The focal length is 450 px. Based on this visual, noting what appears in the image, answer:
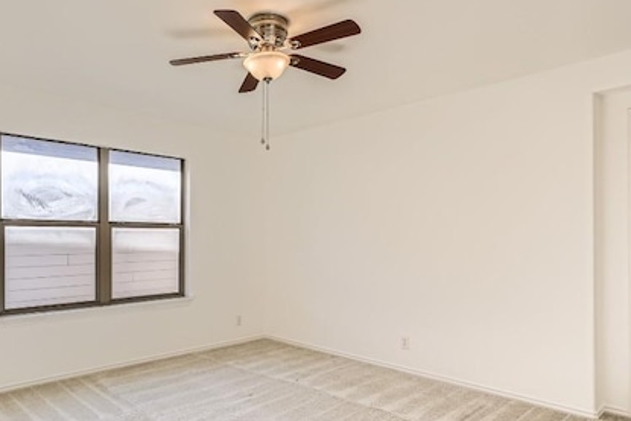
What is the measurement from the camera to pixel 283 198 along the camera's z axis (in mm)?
5506

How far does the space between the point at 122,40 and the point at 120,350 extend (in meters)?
2.86

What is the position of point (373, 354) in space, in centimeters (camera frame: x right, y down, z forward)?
(56, 147, 462)

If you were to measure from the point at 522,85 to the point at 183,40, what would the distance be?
264 centimetres

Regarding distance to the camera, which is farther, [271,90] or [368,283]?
[368,283]

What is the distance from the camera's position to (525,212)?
382 centimetres

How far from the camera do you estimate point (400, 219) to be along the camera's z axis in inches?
178

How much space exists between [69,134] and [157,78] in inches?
43.1

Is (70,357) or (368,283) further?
(368,283)

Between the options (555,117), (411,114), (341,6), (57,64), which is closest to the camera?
(341,6)

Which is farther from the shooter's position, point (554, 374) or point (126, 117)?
point (126, 117)

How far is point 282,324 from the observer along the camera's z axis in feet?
17.8

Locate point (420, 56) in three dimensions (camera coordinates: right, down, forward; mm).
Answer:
(705, -1062, 3364)

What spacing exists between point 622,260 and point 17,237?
471 cm

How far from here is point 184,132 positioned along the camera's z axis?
4.80m

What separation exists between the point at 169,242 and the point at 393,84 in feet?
8.99

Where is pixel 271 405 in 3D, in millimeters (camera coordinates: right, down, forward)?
(-342, 1486, 3355)

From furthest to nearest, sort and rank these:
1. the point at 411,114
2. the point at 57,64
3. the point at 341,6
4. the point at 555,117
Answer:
the point at 411,114
the point at 555,117
the point at 57,64
the point at 341,6

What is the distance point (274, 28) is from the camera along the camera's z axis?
8.48ft

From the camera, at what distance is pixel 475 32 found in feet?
9.95

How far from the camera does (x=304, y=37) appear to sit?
2.45 metres

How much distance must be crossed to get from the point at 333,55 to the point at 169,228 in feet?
8.56

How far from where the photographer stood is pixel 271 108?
4430 mm
